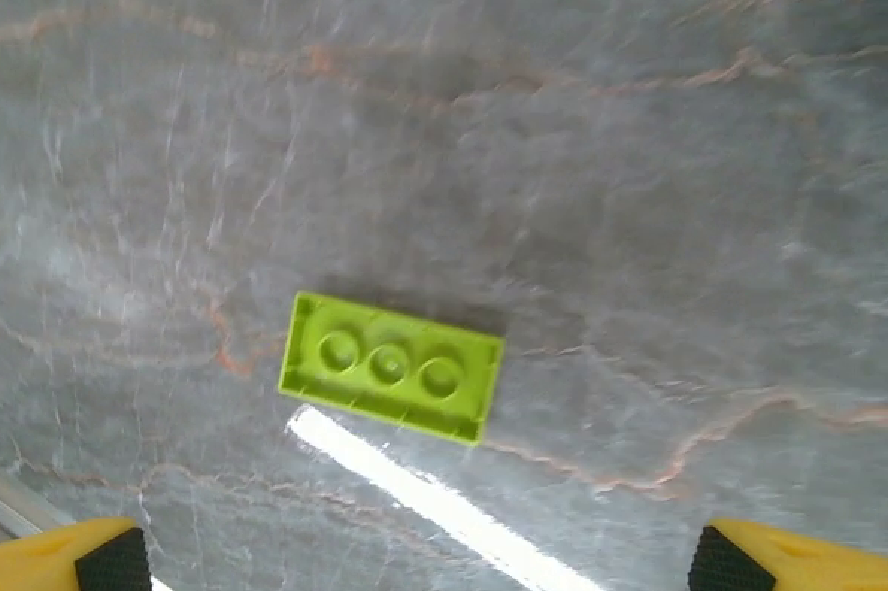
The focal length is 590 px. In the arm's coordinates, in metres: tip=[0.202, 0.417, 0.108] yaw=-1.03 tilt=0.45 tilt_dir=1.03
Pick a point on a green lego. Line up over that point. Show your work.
Green lego: at (421, 375)
Spot straight below the gripper: (477, 431)
Offset right in the picture ~ -0.017 m
Offset up in the picture ~ 0.016 m
Picture right, in the arm's axes = (cos(yaw), sin(yaw)) = (cos(-1.03), sin(-1.03)) = (0.515, -0.857)
Picture up, in the arm's axes = (-sin(yaw), cos(yaw)) = (0.857, 0.515)
Move = offset right * picture right + offset up * picture up = -0.017 * (0.515, -0.857) + 0.016 * (0.857, 0.515) = (0.005, 0.023) m
New position = tip + move = (0.202, 0.417) + (0.005, 0.023) = (0.207, 0.440) m
Distance to move = sqrt(0.005**2 + 0.023**2) = 0.024 m
Lined up already (within 0.02 m)? 0.024 >= 0.02, so no
